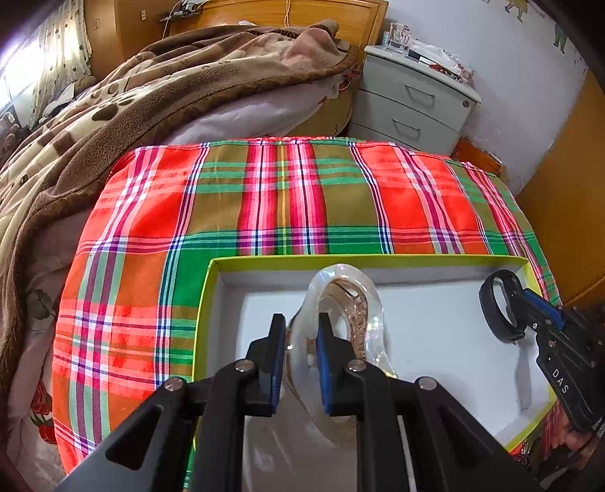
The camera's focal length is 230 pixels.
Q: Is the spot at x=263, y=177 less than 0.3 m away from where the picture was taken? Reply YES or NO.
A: YES
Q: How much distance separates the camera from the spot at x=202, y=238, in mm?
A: around 162 mm
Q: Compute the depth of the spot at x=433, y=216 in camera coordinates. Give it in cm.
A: around 18.9 cm
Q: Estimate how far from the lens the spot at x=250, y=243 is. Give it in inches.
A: around 6.4 in
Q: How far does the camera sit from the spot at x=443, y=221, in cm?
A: around 19.1 cm
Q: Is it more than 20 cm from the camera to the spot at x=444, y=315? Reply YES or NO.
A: NO
